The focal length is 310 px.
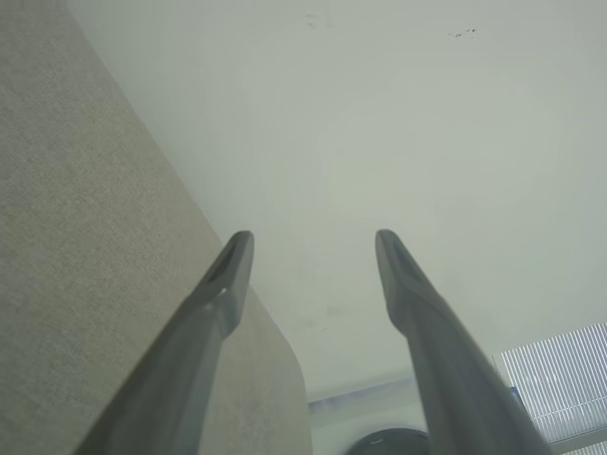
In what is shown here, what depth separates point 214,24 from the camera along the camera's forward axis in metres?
0.473

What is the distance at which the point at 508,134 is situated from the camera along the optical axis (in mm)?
618

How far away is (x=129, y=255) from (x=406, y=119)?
1.730 ft

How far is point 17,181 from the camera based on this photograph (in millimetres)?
200

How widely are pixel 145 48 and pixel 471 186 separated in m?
0.698

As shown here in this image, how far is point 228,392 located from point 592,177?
93.1 centimetres

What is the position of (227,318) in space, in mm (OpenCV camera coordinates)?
(-20, 24, 83)

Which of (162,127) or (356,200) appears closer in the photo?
(162,127)

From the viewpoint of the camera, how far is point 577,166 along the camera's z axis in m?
0.679

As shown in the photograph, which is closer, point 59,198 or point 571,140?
point 59,198

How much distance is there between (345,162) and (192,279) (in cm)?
39.4

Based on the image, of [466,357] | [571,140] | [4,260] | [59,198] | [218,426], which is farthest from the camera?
[571,140]

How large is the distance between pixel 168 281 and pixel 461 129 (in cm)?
60.0

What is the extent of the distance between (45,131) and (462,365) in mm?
298

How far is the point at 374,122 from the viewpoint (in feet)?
1.935

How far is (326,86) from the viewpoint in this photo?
1.777ft

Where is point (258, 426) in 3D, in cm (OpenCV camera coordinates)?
(-5.8, 25.8, 40.6)

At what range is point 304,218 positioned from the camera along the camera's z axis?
712 mm

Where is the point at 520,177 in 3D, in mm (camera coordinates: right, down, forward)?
(512, -119, 686)

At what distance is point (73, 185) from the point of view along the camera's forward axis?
24.2cm

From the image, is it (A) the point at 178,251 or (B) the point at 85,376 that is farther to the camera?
(A) the point at 178,251

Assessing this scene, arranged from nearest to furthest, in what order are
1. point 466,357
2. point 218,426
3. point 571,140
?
point 466,357
point 218,426
point 571,140

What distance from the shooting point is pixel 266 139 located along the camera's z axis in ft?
1.942
